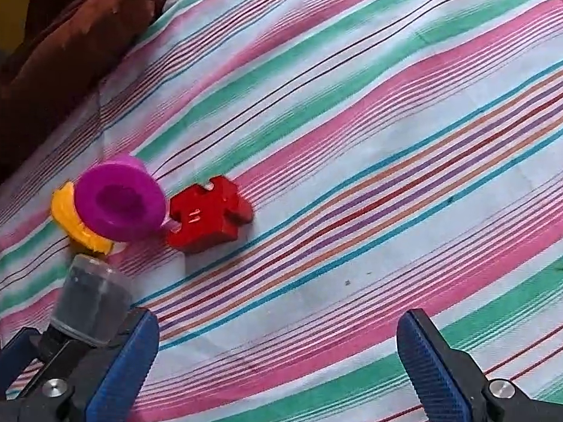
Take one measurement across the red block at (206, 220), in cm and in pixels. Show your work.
True size ≈ 3.5 cm
Edge pixels: (194, 183), (215, 245)
Size in pixels = √((215 − 194)² + (245 − 183)²) = 65 px
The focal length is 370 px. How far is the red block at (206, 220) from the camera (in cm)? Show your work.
Depth = focal length × true size ÷ size in pixels = 370 × 3.5 ÷ 65 = 19.9 cm
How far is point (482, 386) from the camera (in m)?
0.072
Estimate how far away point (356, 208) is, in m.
0.166
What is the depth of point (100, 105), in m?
0.292
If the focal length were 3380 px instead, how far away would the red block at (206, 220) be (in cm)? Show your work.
Depth = focal length × true size ÷ size in pixels = 3380 × 3.5 ÷ 65 = 182.0 cm
